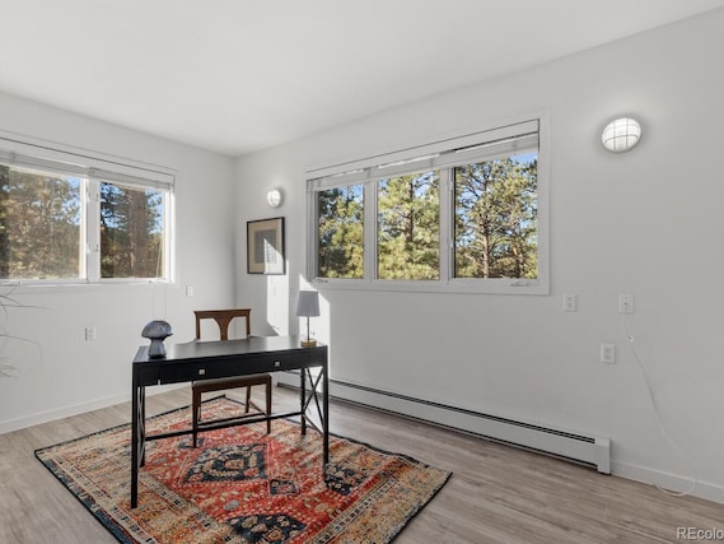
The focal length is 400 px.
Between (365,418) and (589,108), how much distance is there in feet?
9.11

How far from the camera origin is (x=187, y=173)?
4315 millimetres

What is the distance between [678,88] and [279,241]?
3425 mm

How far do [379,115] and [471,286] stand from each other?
1.71 meters

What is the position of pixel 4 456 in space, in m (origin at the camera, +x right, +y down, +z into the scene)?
(-2.39, 1.23, 2.59)

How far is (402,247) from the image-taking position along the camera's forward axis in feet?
11.5

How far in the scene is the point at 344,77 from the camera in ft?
9.44

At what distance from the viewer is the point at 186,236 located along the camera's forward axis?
14.1 feet

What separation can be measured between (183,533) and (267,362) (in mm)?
928

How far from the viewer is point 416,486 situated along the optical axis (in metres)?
2.29

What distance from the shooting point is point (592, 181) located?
2.57m

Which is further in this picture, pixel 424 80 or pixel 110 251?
pixel 110 251

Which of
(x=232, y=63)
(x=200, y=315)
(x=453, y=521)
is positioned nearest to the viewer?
(x=453, y=521)

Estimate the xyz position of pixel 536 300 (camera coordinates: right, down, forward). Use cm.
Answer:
(120, 19, 278)

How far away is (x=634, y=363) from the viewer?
2.45m

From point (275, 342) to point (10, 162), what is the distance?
257 centimetres

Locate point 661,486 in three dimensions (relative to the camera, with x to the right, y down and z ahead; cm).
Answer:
(171, 123, 233)

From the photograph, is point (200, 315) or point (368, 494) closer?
point (368, 494)

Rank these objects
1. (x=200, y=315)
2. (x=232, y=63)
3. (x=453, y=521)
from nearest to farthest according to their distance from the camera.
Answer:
(x=453, y=521)
(x=232, y=63)
(x=200, y=315)

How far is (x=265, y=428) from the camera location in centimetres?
309

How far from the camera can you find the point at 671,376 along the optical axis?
235cm

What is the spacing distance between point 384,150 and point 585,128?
1538 mm
